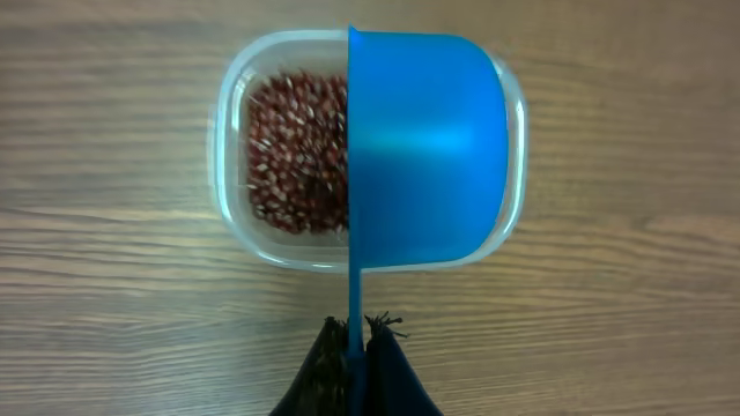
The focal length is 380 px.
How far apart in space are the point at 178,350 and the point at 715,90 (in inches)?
18.24

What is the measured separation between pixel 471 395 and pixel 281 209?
21.4cm

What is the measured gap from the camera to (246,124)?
185mm

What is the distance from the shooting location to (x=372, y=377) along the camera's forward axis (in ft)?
0.239

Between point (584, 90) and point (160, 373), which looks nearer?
point (160, 373)

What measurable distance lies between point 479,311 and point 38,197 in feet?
0.984

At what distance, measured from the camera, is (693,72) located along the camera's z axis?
30.7 cm

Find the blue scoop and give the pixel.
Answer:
[428,150]

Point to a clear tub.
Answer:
(227, 173)

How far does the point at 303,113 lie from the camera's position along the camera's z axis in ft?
0.643

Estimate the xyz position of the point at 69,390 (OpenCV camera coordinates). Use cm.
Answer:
(-18.6, 11.5, 23.3)

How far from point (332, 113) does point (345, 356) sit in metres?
0.148

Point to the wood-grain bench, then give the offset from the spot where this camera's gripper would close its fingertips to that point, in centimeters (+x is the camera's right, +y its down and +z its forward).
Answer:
(104, 324), offset (-16.4, 3.9, 13.8)

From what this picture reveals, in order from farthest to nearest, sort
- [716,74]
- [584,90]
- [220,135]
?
[716,74] → [584,90] → [220,135]

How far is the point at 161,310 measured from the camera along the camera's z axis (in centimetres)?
23.9

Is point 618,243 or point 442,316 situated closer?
point 442,316

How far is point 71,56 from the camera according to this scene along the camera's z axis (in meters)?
0.217

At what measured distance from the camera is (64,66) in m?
0.217

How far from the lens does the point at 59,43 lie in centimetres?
21.6

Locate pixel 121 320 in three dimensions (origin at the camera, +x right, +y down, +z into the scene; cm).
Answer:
(-15.5, 7.2, 23.5)
